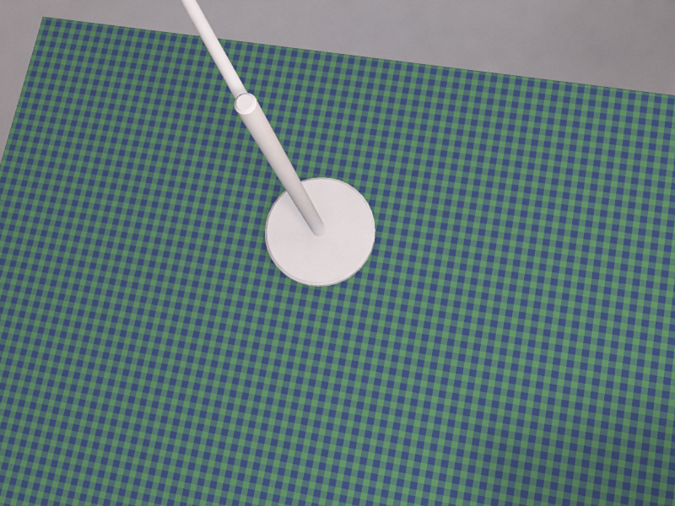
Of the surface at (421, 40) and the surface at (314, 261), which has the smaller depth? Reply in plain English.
Of the surface at (421, 40) and the surface at (314, 261), the one in front from the camera's view is the surface at (314, 261).

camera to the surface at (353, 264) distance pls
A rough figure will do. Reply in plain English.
Looking through the camera, the surface at (353, 264) is about 31 in away.

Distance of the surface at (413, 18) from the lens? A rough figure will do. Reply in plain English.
In camera coordinates, the surface at (413, 18) has a depth of 67 in.

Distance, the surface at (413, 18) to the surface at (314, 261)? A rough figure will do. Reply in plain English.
Measured point to point, the surface at (413, 18) and the surface at (314, 261) are 42 in apart.

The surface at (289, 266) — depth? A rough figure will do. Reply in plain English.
In this image, the depth of the surface at (289, 266) is roughly 31 in.

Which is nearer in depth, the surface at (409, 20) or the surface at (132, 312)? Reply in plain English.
Depth-wise, of the surface at (409, 20) and the surface at (132, 312), the nearer is the surface at (132, 312).

